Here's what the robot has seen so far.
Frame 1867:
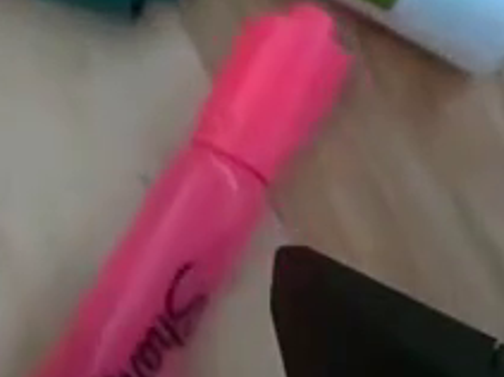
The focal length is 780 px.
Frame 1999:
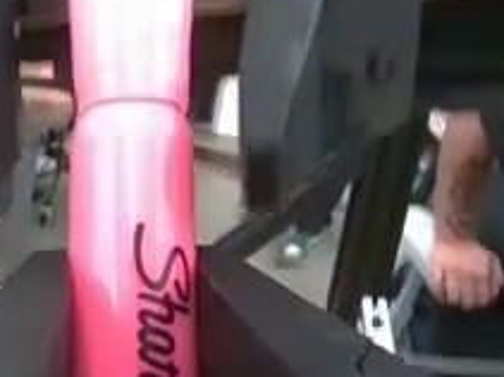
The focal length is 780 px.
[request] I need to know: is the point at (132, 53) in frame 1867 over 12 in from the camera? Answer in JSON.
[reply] {"estimate": false}
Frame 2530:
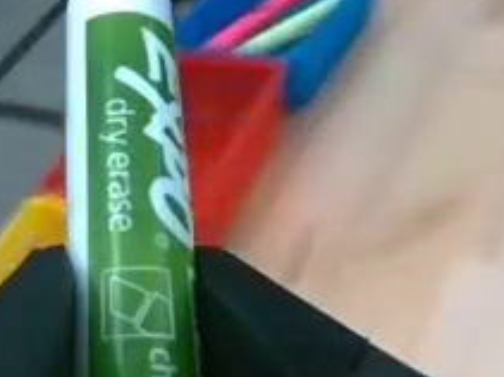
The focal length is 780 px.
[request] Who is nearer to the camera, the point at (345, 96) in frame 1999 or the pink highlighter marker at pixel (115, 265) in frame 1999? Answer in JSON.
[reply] {"estimate": "pink highlighter marker at pixel (115, 265) in frame 1999"}
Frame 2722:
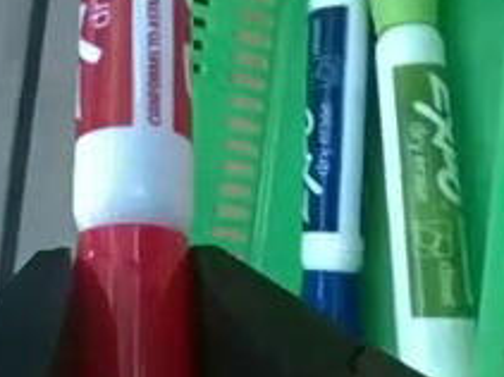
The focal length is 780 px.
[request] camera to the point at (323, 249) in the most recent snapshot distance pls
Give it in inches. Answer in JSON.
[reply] {"estimate_in": 8.6}
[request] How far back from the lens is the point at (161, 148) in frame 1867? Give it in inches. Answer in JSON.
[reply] {"estimate_in": 5.2}
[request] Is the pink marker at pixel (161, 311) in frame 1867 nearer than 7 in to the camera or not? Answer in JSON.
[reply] {"estimate": true}
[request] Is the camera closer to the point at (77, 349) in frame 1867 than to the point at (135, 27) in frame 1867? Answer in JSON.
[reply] {"estimate": true}
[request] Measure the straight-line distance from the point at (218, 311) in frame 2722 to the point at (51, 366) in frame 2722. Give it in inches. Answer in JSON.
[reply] {"estimate_in": 0.9}
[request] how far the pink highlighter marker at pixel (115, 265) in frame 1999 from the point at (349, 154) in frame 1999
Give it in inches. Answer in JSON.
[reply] {"estimate_in": 20.9}
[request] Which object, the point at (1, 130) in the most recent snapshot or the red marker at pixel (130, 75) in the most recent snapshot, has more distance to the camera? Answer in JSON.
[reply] {"estimate": "point at (1, 130) in the most recent snapshot"}
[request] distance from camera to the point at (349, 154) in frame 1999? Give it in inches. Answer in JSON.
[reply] {"estimate_in": 24.2}
